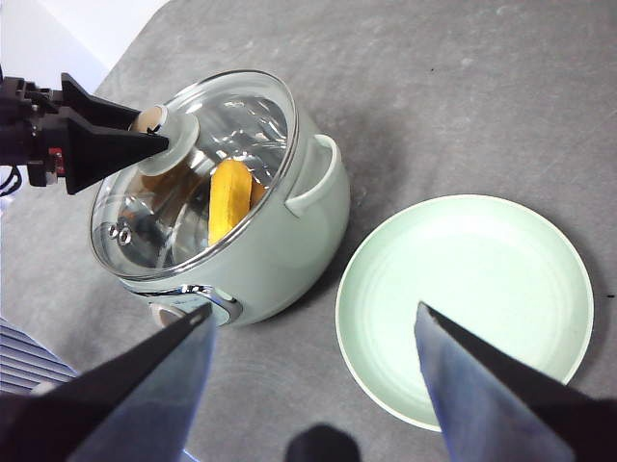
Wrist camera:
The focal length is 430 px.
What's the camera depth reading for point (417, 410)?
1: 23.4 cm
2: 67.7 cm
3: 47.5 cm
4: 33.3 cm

4: 33.3 cm

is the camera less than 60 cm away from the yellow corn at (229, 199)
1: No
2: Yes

2: Yes

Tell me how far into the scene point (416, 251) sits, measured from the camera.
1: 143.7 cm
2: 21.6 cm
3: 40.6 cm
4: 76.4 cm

3: 40.6 cm

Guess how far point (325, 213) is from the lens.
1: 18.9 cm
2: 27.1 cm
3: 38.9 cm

3: 38.9 cm

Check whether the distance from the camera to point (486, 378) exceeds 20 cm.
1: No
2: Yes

1: No

